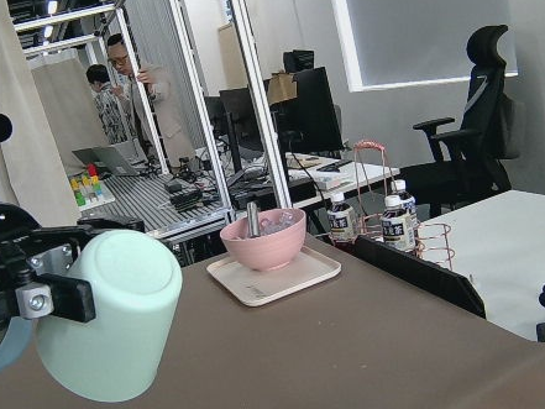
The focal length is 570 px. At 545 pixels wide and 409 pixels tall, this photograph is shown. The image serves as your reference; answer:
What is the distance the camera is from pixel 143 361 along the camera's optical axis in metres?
0.370

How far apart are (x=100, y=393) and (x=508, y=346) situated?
60.0 cm

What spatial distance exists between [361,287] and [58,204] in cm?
114.3

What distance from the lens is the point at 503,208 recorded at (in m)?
1.586

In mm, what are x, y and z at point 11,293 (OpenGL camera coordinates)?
(-155, -53, -331)

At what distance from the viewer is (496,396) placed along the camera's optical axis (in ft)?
2.266

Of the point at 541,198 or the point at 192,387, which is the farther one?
the point at 541,198

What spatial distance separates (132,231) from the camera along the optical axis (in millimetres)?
383

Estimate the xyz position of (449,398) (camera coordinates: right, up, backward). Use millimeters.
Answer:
(214, -236, -705)

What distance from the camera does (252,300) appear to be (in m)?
1.110

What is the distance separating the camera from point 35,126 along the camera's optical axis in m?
1.749

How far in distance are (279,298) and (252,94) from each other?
1.878ft

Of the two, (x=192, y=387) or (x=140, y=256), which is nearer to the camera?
(x=140, y=256)

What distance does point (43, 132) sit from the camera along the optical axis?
1.782m

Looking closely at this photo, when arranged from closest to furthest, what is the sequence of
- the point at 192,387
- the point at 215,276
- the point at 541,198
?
1. the point at 192,387
2. the point at 215,276
3. the point at 541,198

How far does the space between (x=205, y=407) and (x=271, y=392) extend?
0.095 metres

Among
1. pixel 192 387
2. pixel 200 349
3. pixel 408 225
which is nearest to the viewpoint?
pixel 192 387

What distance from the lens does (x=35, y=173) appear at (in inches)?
69.81

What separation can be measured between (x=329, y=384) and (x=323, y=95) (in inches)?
60.66

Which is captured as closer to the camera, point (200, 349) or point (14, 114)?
point (200, 349)

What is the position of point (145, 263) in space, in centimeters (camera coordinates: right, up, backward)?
(-8.3, -3.9, -36.9)

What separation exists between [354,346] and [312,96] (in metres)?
1.478

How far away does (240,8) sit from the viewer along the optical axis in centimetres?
138.6
